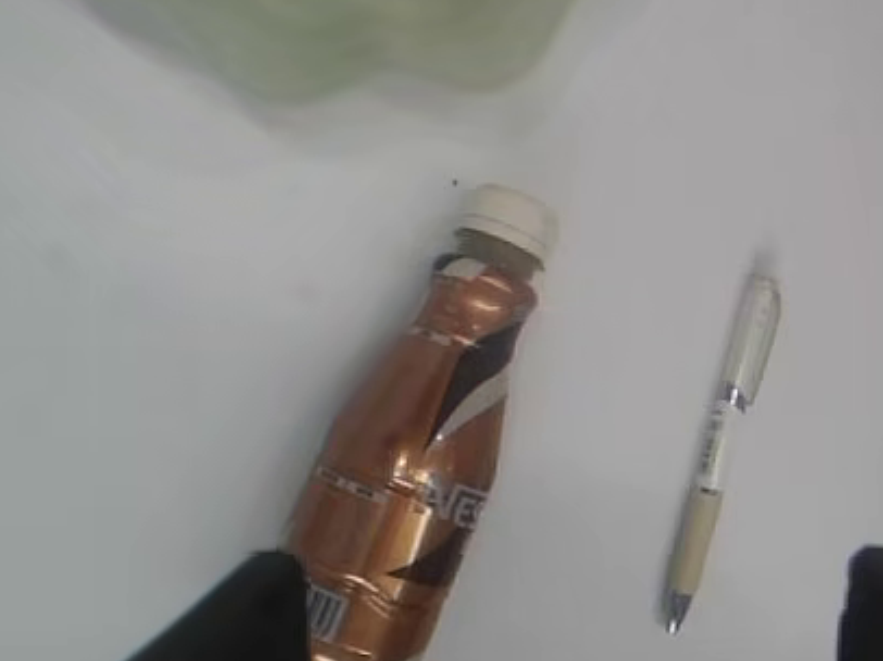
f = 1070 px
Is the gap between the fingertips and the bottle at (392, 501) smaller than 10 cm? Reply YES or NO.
NO

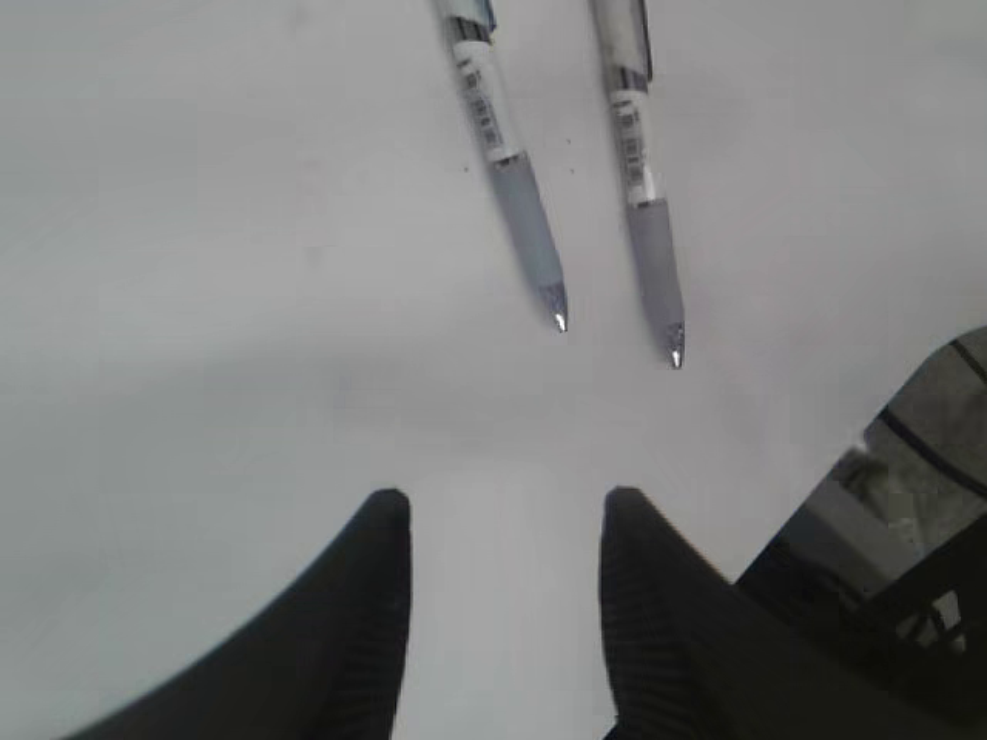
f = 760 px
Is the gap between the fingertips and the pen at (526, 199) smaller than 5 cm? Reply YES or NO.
NO

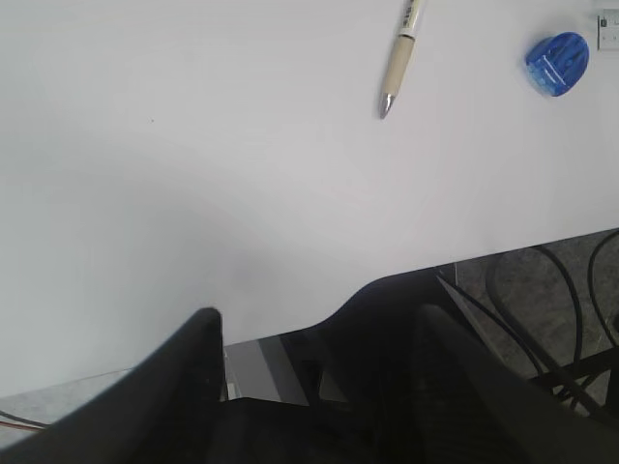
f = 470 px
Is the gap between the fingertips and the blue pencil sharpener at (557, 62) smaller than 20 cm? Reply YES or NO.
NO

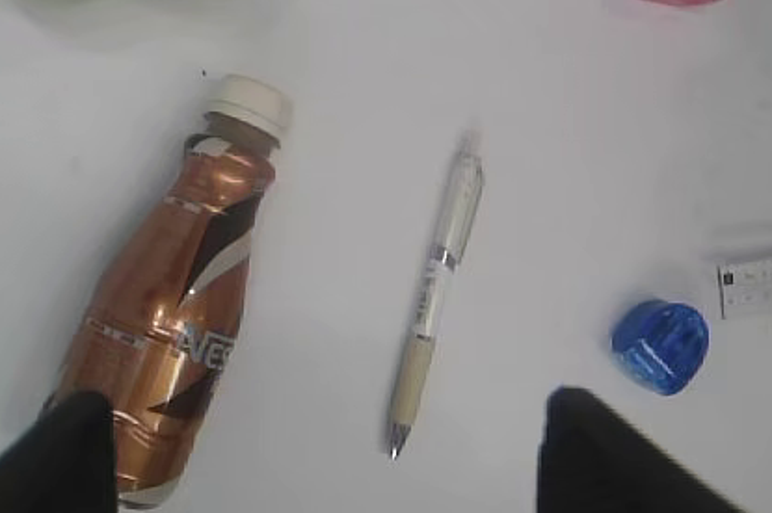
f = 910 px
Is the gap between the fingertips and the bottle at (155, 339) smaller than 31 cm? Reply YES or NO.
YES

